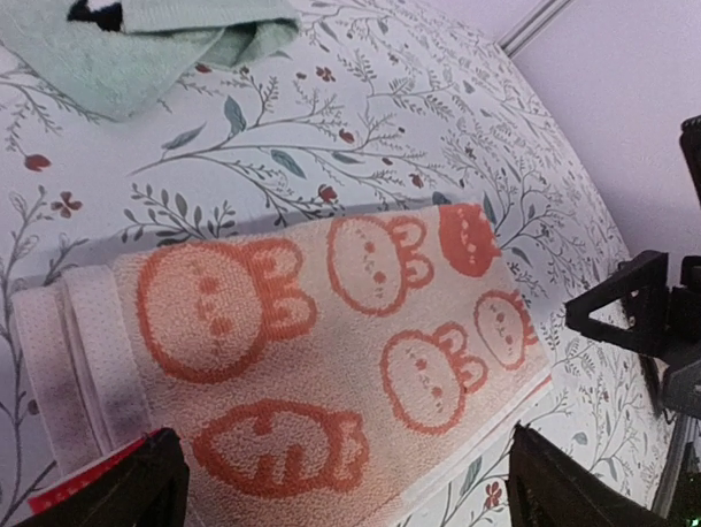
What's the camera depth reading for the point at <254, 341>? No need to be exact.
13 cm.
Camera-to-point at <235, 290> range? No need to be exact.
13 cm.
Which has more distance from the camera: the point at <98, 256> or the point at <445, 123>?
The point at <445, 123>.
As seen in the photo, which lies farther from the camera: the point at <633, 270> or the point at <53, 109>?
The point at <633, 270>.
